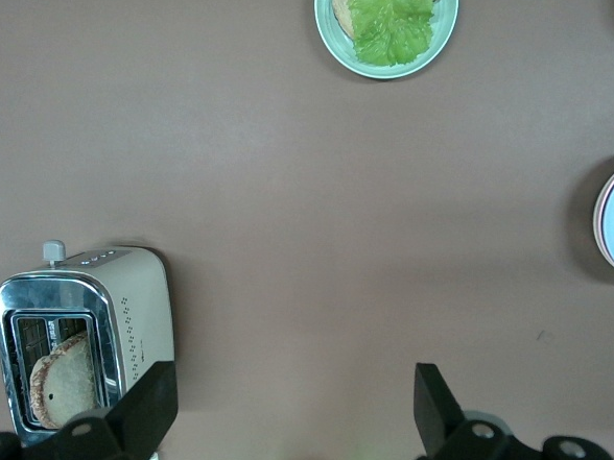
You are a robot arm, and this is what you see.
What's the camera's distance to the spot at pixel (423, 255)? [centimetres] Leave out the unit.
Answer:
62.8
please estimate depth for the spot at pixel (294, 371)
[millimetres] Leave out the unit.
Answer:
671
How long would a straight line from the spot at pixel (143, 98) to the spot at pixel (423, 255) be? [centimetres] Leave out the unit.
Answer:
49.1
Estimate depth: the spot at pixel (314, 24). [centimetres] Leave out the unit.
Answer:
58.8
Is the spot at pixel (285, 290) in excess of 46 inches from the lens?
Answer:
no
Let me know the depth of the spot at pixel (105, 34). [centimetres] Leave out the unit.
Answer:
60.9
